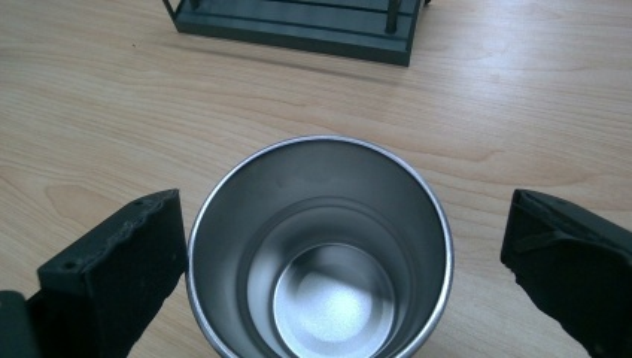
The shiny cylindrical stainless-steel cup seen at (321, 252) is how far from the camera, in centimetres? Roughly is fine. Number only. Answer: 16
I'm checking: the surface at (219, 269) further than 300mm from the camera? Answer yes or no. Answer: No
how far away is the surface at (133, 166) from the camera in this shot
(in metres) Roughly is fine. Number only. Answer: 0.23
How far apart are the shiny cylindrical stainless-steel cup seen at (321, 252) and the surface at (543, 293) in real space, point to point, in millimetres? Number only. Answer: 98
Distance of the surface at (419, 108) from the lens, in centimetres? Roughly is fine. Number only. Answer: 23
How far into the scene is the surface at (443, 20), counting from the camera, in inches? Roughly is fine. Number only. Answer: 11
